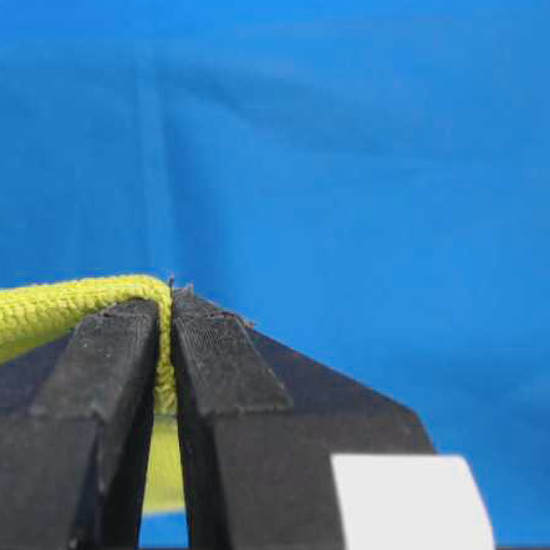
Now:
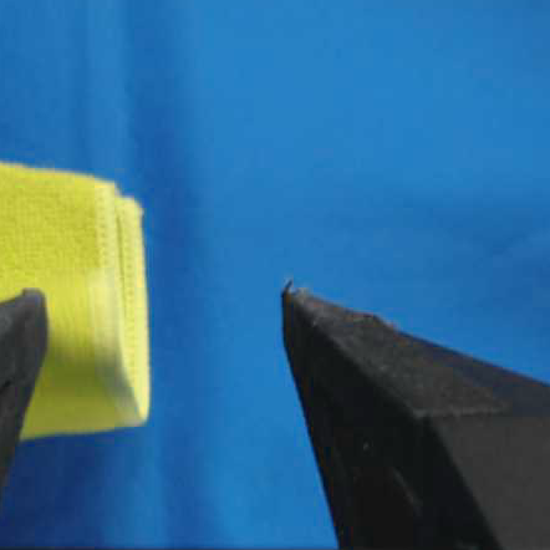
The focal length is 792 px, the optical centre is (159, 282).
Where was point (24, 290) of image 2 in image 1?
moved
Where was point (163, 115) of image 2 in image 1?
hidden
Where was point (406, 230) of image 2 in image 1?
hidden
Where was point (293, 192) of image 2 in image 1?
hidden
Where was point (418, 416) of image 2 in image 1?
on the gripper
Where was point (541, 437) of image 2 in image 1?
on the gripper
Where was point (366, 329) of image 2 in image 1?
on the gripper
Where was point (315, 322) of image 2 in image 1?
on the gripper
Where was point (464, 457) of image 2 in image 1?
on the gripper
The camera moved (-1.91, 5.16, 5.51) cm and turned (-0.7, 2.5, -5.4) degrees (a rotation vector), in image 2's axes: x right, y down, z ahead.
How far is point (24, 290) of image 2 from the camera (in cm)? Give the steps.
Match in image 1: it moved, so can't triangulate
Depth by eye ≈ 16.2 cm
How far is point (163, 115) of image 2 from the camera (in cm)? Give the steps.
Match in image 1: hidden, so can't triangulate
Depth by eye ≈ 22.4 cm
